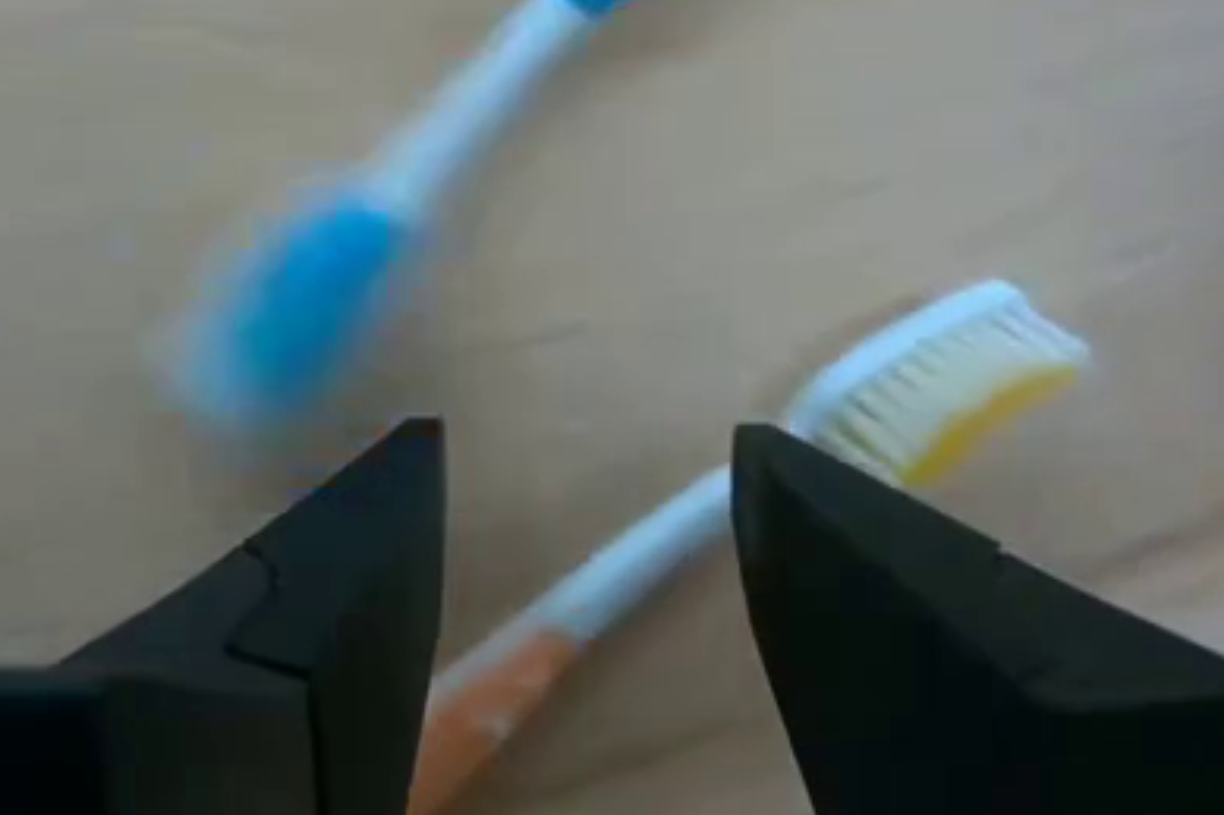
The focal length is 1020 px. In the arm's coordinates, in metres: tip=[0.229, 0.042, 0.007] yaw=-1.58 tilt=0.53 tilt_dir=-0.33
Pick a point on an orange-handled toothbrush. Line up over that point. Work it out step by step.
Orange-handled toothbrush: pixel (649, 552)
Spot straight below the gripper: (570, 458)
Error right in the image ≈ 0.009 m
Error up in the image ≈ -0.010 m
Image right, in the arm's axes = (cos(yaw), sin(yaw)) = (cos(-1.58), sin(-1.58)) = (-0.009, -1.000)
Image up, in the arm's axes = (-sin(yaw), cos(yaw)) = (1.000, -0.009)
Move = error right × image right + error up × image up = 0.009 × (-0.009, -1.000) + (-0.010) × (1.000, -0.009) = (-0.010, -0.009) m
Target = tip + move = (0.229, 0.042) + (-0.010, -0.009) = (0.219, 0.033) m
Distance to move = √((-0.010)² + (-0.009)²) = 0.013 m
Lined up before moving (within 0.02 m)? 0.013 < 0.02, so yes
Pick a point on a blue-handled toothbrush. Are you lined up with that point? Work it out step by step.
Blue-handled toothbrush: pixel (520, 23)
Spot straight below the gripper: (570, 458)
Error right in the image ≈ -0.005 m
Error up in the image ≈ 0.053 m
Image right, in the arm's axes = (cos(yaw), sin(yaw)) = (cos(-1.58), sin(-1.58)) = (-0.009, -1.000)
Image up, in the arm's axes = (-sin(yaw), cos(yaw)) = (1.000, -0.009)
Move = error right × image right + error up × image up = -0.005 × (-0.009, -1.000) + 0.053 × (1.000, -0.009) = (0.053, 0.005) m
Target = tip + move = (0.229, 0.042) + (0.053, 0.005) = (0.282, 0.047) m
Distance to move = √(0.053² + 0.005²) = 0.053 m
Lined up (within 0.02 m)? 0.053 ≥ 0.02, so no
